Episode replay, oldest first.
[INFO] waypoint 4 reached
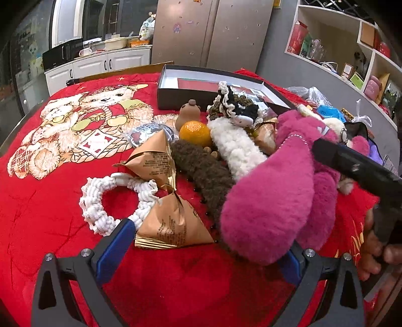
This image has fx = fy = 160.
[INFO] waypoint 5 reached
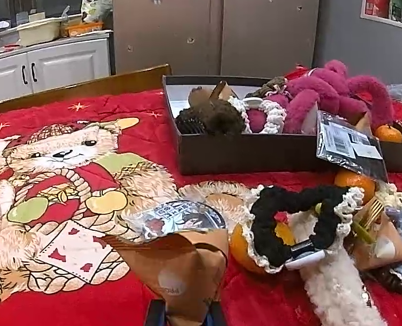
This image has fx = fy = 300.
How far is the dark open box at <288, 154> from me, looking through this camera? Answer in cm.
27.7
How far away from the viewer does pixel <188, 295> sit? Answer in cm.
9.9
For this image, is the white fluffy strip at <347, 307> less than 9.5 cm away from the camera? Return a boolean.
False
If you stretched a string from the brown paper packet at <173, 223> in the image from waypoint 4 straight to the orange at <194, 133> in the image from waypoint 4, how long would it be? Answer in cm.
10.0
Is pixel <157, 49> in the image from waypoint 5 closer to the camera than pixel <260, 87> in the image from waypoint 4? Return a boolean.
False
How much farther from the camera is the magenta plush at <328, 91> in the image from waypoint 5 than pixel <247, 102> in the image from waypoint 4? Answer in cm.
14.7
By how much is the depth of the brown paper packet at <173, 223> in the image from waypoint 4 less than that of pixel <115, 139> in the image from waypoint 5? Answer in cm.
23.3
